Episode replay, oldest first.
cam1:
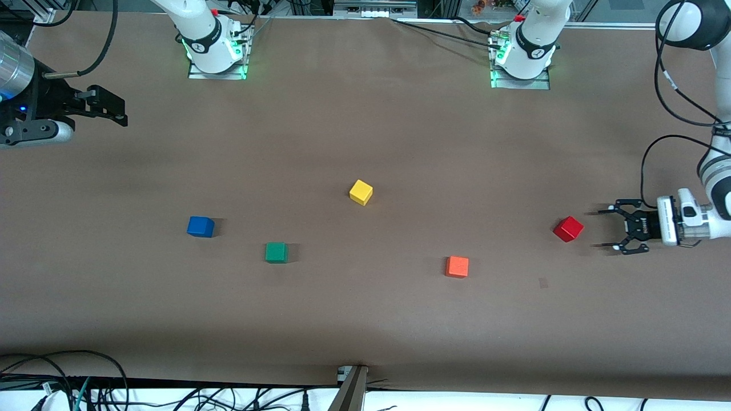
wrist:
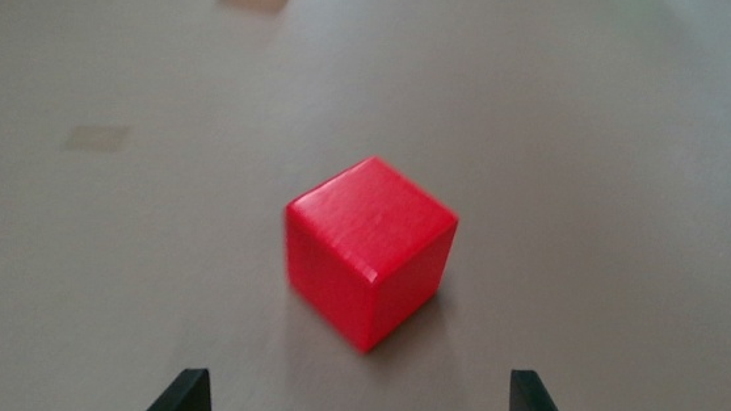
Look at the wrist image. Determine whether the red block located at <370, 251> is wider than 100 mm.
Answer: No.
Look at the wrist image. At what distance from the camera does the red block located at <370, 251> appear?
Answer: 180 mm.
